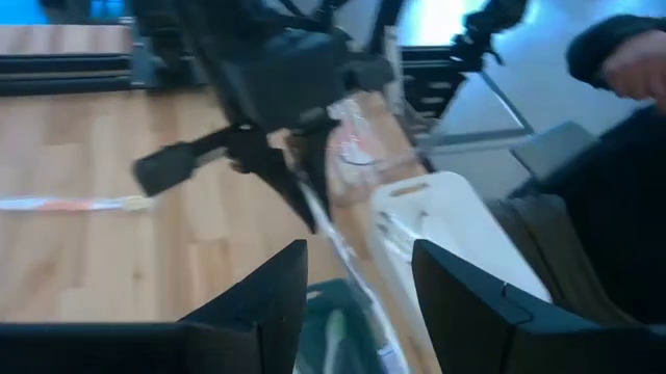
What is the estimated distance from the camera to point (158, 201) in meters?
0.434

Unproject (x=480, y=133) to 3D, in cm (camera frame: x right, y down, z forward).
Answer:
(87.2, -34.1, 201.7)

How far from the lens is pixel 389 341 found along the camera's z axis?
25.0 cm

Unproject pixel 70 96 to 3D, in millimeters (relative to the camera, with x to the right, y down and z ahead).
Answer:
(-405, -144, 510)

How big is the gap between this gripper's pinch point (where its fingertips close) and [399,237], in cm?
33.7

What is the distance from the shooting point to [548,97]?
2357mm

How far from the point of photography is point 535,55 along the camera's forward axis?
270.1cm

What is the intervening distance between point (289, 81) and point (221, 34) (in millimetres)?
63

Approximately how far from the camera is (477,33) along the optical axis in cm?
69.8

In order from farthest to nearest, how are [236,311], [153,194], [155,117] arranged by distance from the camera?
[155,117], [153,194], [236,311]

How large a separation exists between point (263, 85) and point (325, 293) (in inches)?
9.52

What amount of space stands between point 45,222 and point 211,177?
0.637 feet

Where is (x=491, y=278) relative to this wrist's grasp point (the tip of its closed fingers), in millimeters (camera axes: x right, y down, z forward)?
(26, 1, -32)

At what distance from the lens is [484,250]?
1.401 ft

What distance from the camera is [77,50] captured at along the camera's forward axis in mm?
567

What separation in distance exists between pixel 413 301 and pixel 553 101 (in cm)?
252.5

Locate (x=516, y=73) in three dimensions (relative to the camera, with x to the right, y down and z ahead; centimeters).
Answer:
(134.9, -87.0, 248.4)

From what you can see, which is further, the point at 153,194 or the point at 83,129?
the point at 83,129

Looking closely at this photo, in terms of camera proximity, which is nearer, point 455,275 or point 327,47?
point 455,275

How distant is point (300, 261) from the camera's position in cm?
8.8

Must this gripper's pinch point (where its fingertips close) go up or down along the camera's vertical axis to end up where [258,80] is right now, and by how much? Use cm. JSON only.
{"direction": "up", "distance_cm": 6.9}

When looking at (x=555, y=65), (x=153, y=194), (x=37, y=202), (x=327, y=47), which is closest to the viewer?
(x=327, y=47)

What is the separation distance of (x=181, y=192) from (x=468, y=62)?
643 mm

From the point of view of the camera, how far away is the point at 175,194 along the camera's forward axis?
1.458ft

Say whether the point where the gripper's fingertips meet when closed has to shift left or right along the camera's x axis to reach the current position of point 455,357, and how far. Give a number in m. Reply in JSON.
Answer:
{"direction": "right", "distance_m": 0.018}

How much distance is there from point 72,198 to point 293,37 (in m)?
0.403

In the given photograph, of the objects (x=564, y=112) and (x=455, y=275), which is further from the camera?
(x=564, y=112)
